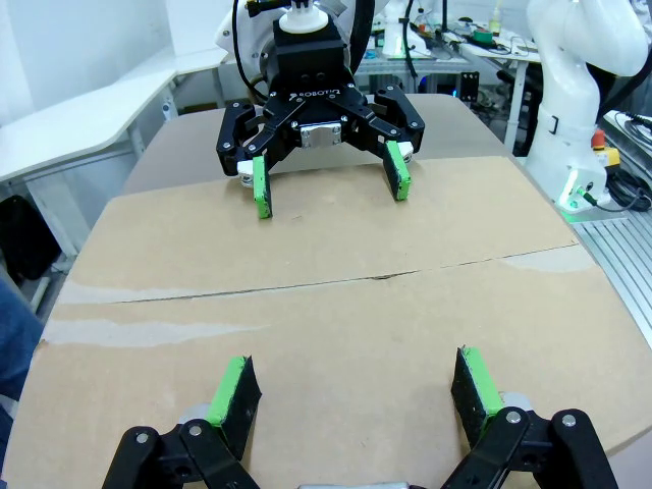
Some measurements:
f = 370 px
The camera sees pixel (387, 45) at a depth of 147 cm.
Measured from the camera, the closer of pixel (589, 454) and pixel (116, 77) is pixel (589, 454).
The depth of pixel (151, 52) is 192 cm.
